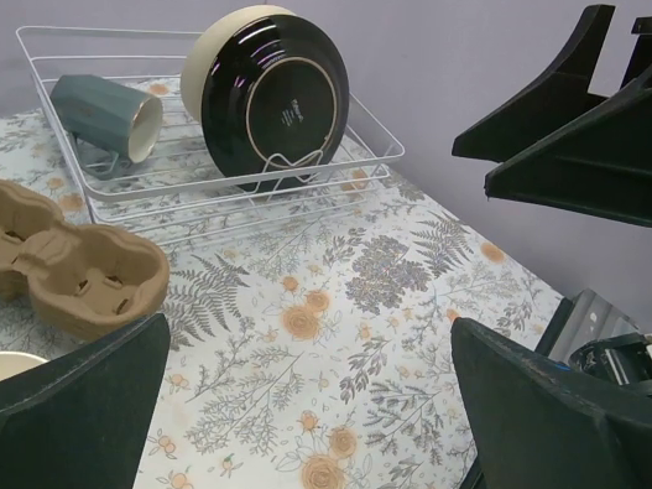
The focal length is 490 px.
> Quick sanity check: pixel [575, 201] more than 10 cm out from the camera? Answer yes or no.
Yes
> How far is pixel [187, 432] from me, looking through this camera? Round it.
Approx. 42 cm
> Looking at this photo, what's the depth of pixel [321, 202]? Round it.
Approx. 71 cm
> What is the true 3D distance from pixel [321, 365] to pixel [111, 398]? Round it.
Approx. 42 cm
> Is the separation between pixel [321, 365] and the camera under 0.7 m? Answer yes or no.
Yes
